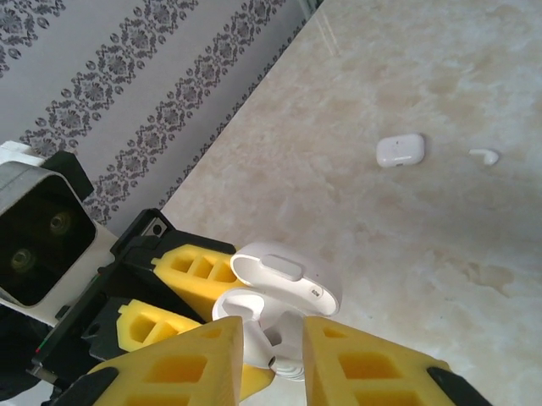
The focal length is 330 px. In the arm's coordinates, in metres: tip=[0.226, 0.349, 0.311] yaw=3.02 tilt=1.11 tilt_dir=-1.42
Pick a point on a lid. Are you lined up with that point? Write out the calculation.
Lid: at (300, 279)
Going straight down, the gripper lands at: (425, 396)
Offset right in the picture ≈ 0.001 m
Offset up in the picture ≈ 0.021 m
Picture right, in the arm's axes = (cos(yaw), sin(yaw)) = (cos(3.02), sin(3.02)) = (-0.993, 0.121)
Picture up, in the arm's axes = (-sin(yaw), cos(yaw)) = (-0.121, -0.993)
Move = offset right · picture right + offset up · picture up = 0.001 · (-0.993, 0.121) + 0.021 · (-0.121, -0.993) = (-0.004, -0.021) m
Goal = tip + move = (0.226, 0.349) + (-0.004, -0.021) = (0.222, 0.328) m
Distance to move = √((-0.004)² + (-0.021)²) = 0.021 m
Lined up (within 0.02 m)? 0.021 ≥ 0.02, so no
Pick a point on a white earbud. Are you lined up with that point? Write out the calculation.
White earbud: at (489, 156)
Going straight down, the gripper lands at: (425, 396)
Offset right in the picture ≈ 0.132 m
Offset up in the picture ≈ 0.239 m
Picture right, in the arm's axes = (cos(yaw), sin(yaw)) = (cos(3.02), sin(3.02)) = (-0.993, 0.121)
Picture up, in the arm's axes = (-sin(yaw), cos(yaw)) = (-0.121, -0.993)
Move = offset right · picture right + offset up · picture up = 0.132 · (-0.993, 0.121) + 0.239 · (-0.121, -0.993) = (-0.160, -0.221) m
Goal = tip + move = (0.226, 0.349) + (-0.160, -0.221) = (0.066, 0.128) m
Distance to move = √((-0.160)² + (-0.221)²) = 0.273 m
Lined up (within 0.02 m)? 0.273 ≥ 0.02, so no
